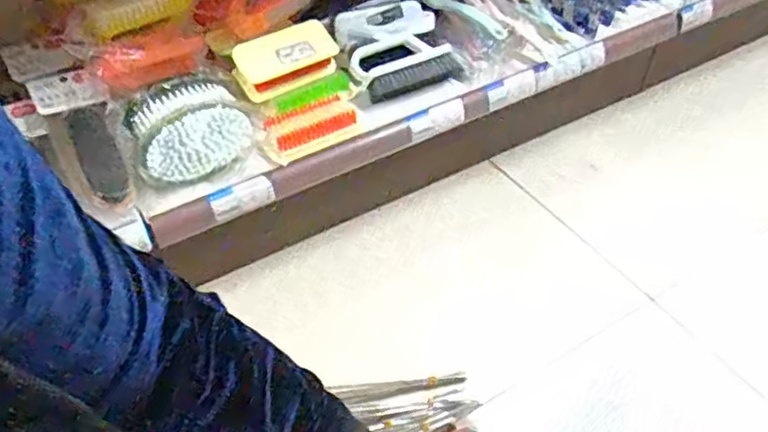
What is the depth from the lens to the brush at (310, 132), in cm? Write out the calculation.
Edge pixels: (263, 152), (357, 113)
True size across the view ≈ 13.5 cm
Size in the image = √((357 - 263)² + (152 - 113)²) = 102 px
Focal length ≈ 640 px
Depth = focal length · true size / size in the image = 640 · 13.5 / 102 = 84.7 cm
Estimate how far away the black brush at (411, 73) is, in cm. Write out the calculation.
Edge pixels: (354, 78), (451, 46)
True size across the view ≈ 14.7 cm
Size in the image = √((451 - 354)² + (78 - 46)²) = 102 px
Depth = focal length · true size / size in the image = 640 · 14.7 / 102 = 92.2 cm
